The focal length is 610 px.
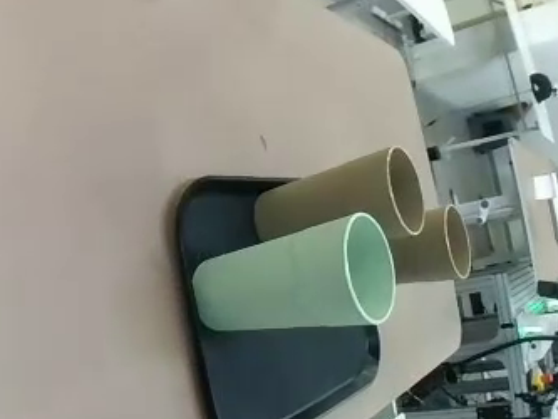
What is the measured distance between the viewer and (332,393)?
0.678m

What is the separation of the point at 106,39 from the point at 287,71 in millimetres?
305

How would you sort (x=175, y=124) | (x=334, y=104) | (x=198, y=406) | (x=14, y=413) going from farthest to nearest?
(x=334, y=104) > (x=175, y=124) > (x=198, y=406) > (x=14, y=413)

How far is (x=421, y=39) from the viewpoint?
4.247 metres

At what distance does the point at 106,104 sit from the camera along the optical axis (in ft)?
1.595

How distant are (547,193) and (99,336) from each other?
7.998 feet

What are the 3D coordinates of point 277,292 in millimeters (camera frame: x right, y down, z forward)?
(-1, 63, 462)

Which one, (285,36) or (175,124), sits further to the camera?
(285,36)

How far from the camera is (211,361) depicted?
524 millimetres

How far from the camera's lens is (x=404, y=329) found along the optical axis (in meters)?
0.893

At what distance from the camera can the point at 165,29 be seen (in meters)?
0.572

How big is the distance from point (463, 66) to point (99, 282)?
3941 millimetres

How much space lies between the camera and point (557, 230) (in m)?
2.723

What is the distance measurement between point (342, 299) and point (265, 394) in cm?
19.7

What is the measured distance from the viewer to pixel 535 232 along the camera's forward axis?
227.1 centimetres

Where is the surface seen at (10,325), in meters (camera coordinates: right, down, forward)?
(-0.178, 0.074, 0.369)

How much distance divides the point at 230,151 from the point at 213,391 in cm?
24.6

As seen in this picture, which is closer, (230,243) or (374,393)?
(230,243)

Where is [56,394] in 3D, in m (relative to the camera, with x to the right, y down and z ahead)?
(-0.155, 0.125, 0.385)

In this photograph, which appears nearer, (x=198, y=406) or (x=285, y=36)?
(x=198, y=406)

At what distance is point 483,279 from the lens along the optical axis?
232.8 cm

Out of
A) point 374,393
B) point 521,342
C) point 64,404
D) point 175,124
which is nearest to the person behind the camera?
point 64,404

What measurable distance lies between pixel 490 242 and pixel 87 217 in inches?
159.60
